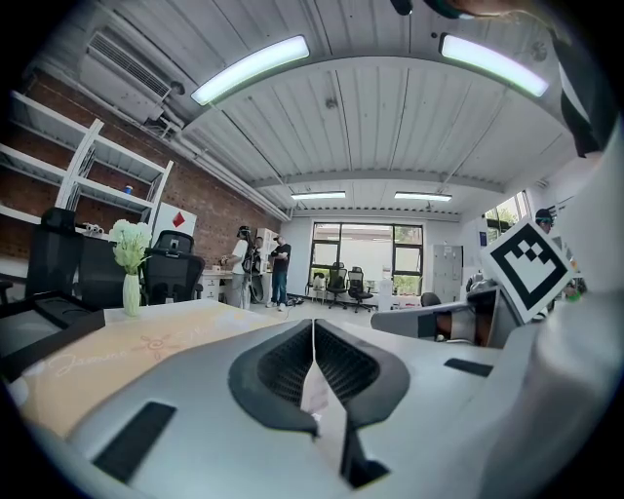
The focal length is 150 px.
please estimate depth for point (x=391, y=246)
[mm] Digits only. 4127
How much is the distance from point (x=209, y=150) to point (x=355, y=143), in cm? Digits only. 255.6
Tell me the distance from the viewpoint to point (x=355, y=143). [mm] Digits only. 1918
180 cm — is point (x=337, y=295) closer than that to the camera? No.
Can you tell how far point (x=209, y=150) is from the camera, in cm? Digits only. 208.7
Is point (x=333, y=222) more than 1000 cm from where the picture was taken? No.
